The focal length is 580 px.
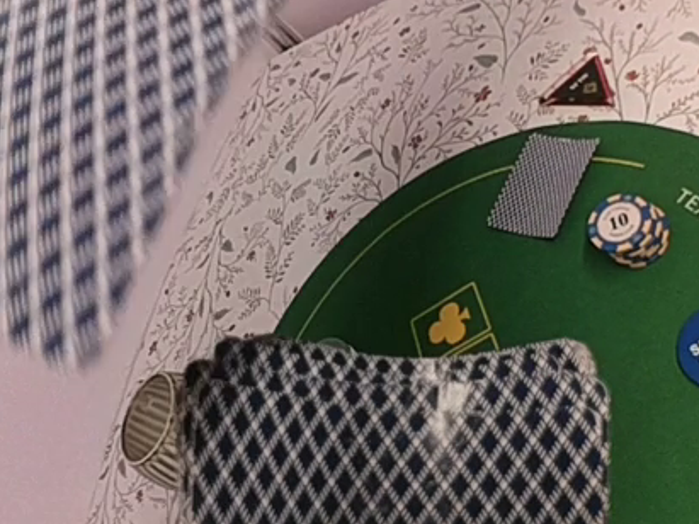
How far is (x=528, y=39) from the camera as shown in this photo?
0.497 m

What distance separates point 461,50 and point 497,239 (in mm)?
254

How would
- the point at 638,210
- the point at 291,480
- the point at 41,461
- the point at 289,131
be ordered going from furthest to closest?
the point at 289,131 > the point at 41,461 > the point at 638,210 > the point at 291,480

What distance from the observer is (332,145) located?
61.8 cm

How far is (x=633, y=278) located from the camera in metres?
0.313

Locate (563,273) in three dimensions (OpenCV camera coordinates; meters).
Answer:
(0.135, 0.006, 0.349)

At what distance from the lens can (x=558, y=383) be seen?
69mm

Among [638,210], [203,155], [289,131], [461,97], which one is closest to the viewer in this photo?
[638,210]

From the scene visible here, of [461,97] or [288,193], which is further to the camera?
[288,193]

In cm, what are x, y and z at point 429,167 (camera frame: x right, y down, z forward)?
(6.8, -8.2, 49.2)

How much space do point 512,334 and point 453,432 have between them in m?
0.301

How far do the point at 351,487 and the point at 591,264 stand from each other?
315mm

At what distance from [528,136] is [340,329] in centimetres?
21.2

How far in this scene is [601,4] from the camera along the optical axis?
1.499 ft

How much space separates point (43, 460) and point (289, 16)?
74.7cm

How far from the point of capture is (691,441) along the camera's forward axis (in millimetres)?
245

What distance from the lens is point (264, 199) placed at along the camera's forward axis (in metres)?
0.661

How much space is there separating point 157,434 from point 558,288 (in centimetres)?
35.9

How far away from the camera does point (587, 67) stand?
1.383ft

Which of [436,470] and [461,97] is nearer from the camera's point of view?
[436,470]

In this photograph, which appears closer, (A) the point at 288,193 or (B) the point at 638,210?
(B) the point at 638,210

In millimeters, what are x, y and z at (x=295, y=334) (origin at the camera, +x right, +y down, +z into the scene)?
(-47, 62, 499)

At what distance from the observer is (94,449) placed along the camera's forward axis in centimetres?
63.5
